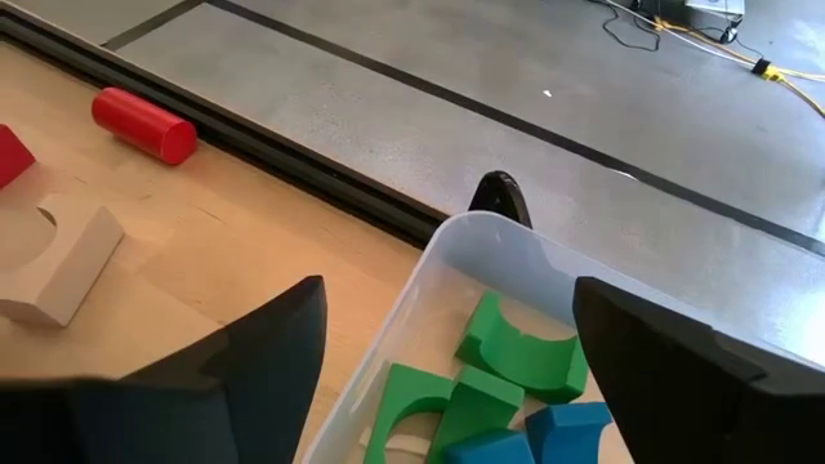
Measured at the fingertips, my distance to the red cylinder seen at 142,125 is 25.7 centimetres.
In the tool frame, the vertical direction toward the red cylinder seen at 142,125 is up.
